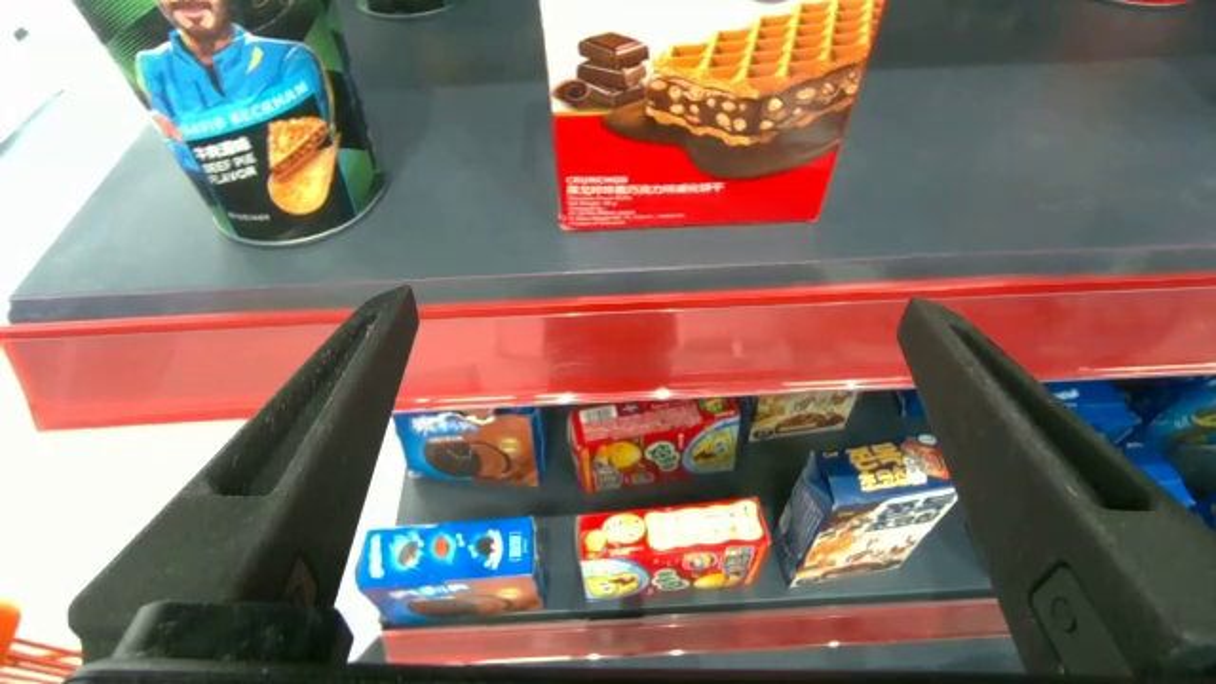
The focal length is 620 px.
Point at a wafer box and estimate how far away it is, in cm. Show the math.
Location: (707, 86)
Edge pixels: (553, 114), (848, 114)
Apparent size = 848 - 553 = 295 px
Actual size ≈ 9.1 cm
Distance = focal length * actual size / apparent size = 620 * 9.1 / 295 = 19.1 cm
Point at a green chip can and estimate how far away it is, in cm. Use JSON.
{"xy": [230, 63], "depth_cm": 18.0}
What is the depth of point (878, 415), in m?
0.610
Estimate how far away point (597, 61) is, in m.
0.176
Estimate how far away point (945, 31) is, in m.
0.324
